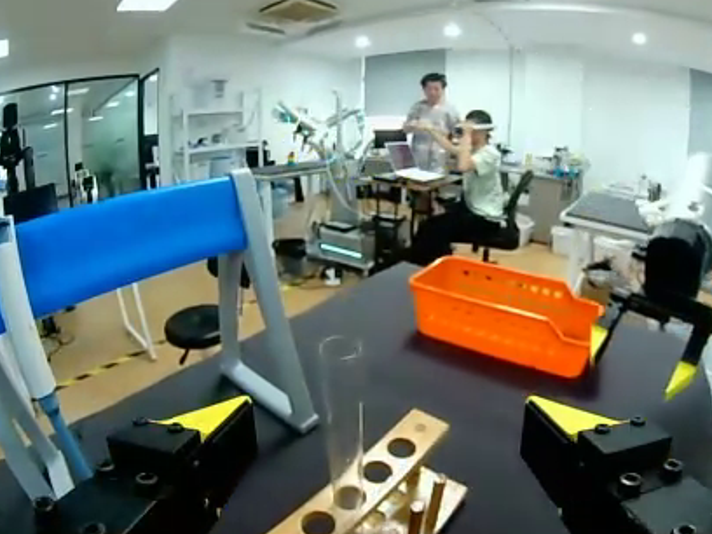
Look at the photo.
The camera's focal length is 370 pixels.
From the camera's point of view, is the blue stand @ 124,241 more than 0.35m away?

no

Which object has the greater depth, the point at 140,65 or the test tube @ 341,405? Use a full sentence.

Between the point at 140,65 and the test tube @ 341,405, the object deeper in the scene is the point at 140,65.

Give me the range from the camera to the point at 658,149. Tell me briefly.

The scene depth at the point at 658,149 is 3.50m.

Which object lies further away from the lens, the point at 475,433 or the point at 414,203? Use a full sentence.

Seen from the camera, of the point at 475,433 and the point at 414,203 the further one is the point at 414,203.

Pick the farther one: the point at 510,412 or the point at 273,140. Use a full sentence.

Of the point at 510,412 and the point at 273,140, the one farther from the camera is the point at 273,140.

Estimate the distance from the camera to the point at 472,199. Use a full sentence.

The range from the camera to the point at 472,199 is 2.31m.

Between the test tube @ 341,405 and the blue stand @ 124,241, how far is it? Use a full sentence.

distance from the blue stand @ 124,241 to the test tube @ 341,405 is roughly 0.21m

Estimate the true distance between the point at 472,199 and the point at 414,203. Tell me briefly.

The point at 472,199 and the point at 414,203 are 0.80m apart.

